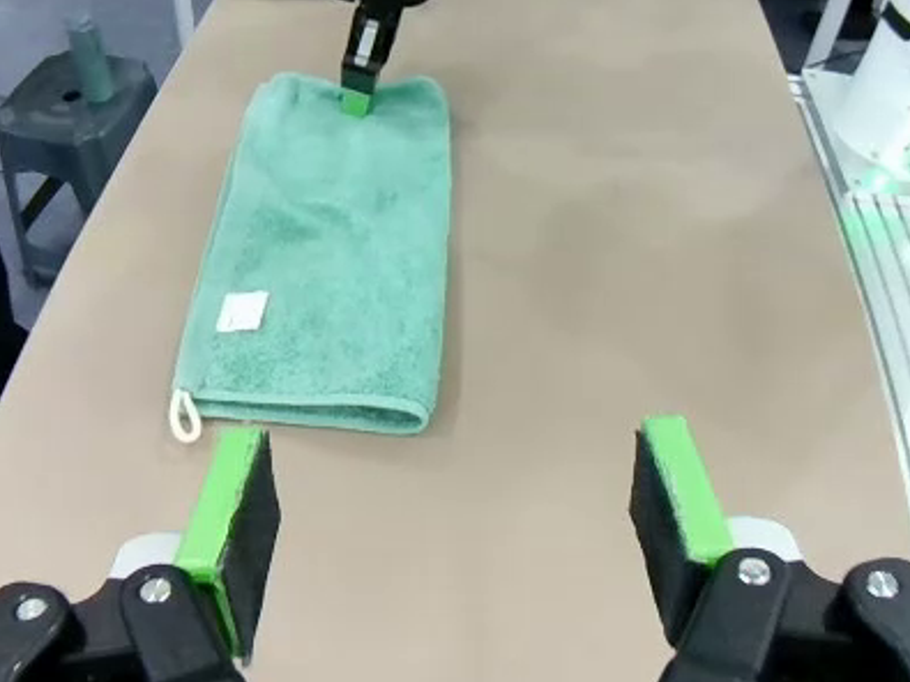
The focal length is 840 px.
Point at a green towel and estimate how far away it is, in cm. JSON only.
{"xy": [335, 199], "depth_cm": 61.8}
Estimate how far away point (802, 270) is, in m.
0.614
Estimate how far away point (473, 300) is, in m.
0.576
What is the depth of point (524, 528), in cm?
46.0
